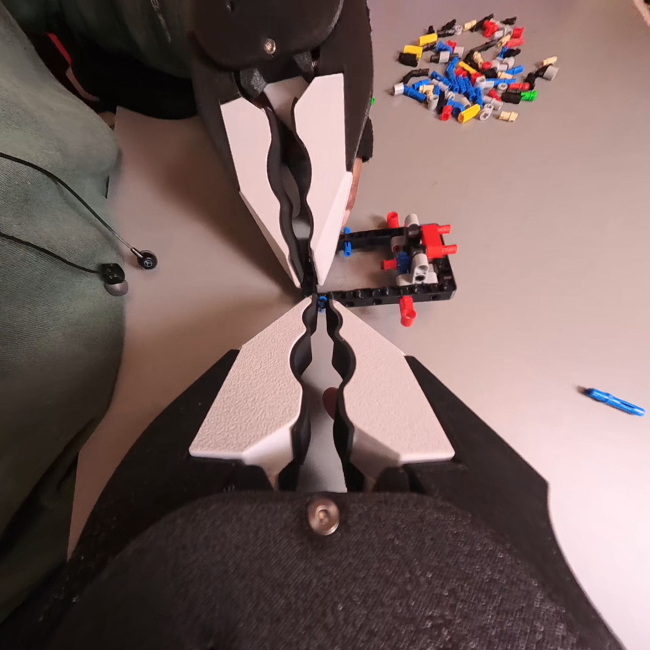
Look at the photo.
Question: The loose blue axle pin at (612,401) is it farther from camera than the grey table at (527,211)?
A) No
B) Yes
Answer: A)

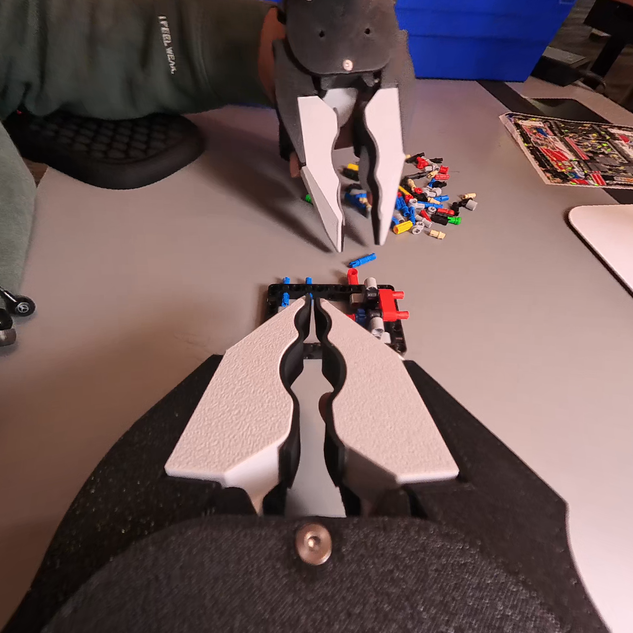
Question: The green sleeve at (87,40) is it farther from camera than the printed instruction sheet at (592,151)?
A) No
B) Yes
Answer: A)

